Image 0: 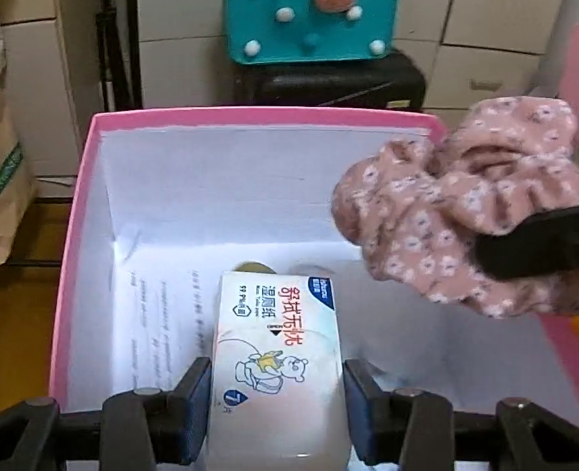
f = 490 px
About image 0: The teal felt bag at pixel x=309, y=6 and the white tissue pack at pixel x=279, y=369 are 0.74 m apart.
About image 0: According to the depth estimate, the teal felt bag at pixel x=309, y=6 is 0.76 m from the camera.
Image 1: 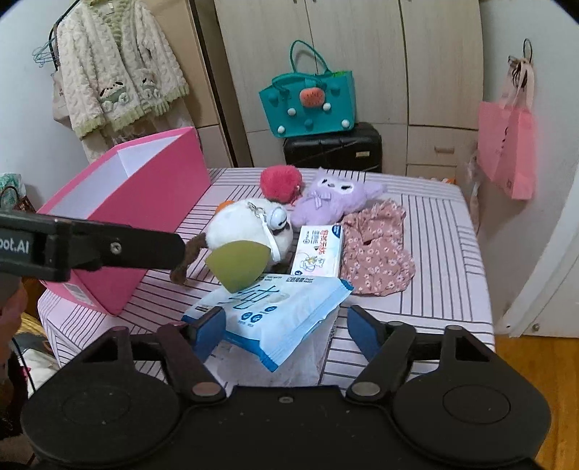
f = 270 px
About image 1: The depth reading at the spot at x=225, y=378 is 0.19 m.
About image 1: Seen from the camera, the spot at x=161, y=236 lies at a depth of 0.12 m.
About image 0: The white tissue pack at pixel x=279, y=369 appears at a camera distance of 0.15 m.
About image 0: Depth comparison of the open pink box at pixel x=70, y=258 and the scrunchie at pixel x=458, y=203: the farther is the open pink box.
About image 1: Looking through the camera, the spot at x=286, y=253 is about 0.25 m away.
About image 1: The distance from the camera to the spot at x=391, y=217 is 0.25 m.
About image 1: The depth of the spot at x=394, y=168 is 1.09 m.
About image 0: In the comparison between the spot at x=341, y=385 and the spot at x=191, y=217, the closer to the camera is the spot at x=341, y=385.
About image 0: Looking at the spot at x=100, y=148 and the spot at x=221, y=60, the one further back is the spot at x=221, y=60.
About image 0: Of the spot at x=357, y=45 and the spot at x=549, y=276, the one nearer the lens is the spot at x=549, y=276.
